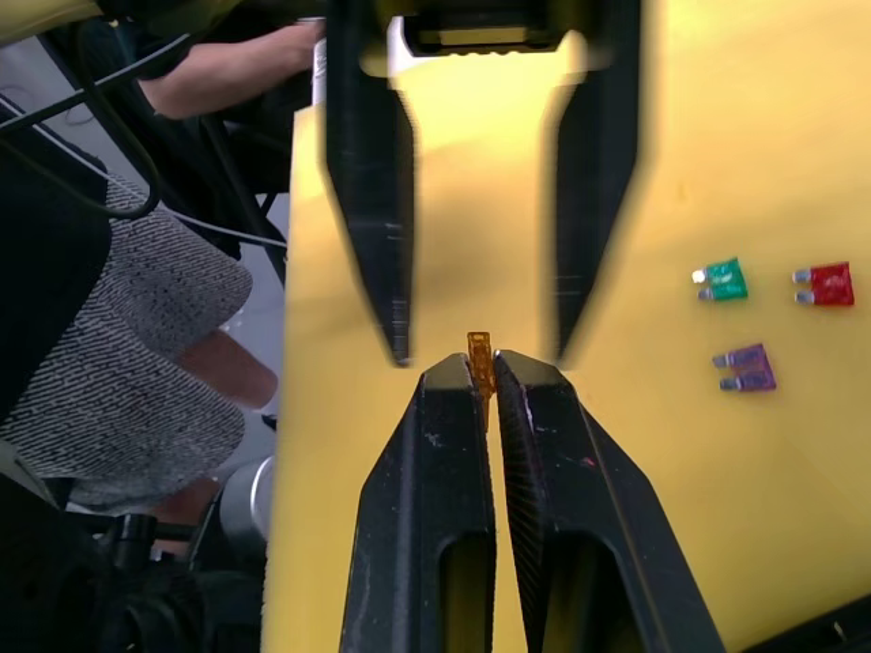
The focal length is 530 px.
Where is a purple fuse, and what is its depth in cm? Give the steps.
Location: (749, 361)
Edge pixels: (738, 350), (749, 391)
Apparent size = √((749 - 738)² + (391 - 350)²) = 42 px
Actual size ≈ 1.6 cm
Distance = focal length × actual size / apparent size = 530 × 1.6 / 42 = 20.2 cm
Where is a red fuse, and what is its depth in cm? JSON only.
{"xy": [830, 282], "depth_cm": 20.9}
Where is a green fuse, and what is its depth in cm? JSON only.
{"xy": [724, 278], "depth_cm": 22.5}
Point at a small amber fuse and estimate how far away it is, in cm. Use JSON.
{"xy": [479, 339], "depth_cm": 10.3}
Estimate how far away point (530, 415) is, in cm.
7.4
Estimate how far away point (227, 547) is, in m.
0.390
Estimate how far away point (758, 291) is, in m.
0.226
